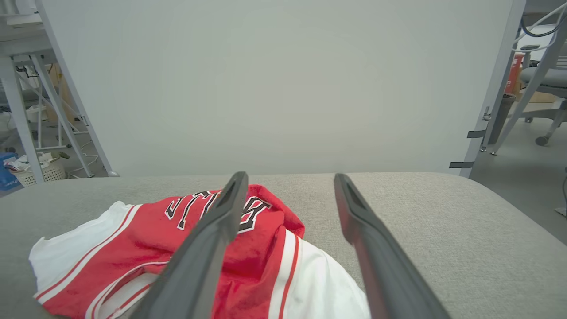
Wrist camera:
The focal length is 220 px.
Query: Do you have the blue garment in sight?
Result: no
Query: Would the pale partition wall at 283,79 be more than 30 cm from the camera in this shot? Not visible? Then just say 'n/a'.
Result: yes
